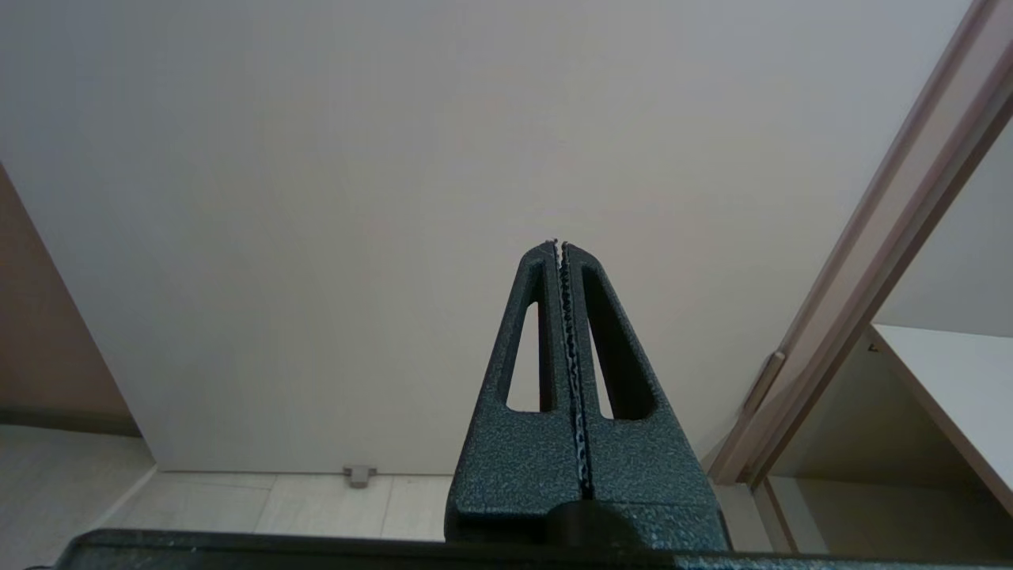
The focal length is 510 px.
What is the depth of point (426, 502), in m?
0.841
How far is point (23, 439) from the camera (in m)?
0.872
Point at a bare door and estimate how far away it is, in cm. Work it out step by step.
Position in the image: (316, 198)
Endpoints: (40, 236), (837, 236)
Apparent span = 837 - 40 = 797 px
Physical span ≈ 92.3 cm
Depth = focal length · physical span / apparent span = 510 · 92.3 / 797 = 59.1 cm
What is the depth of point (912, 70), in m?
0.468
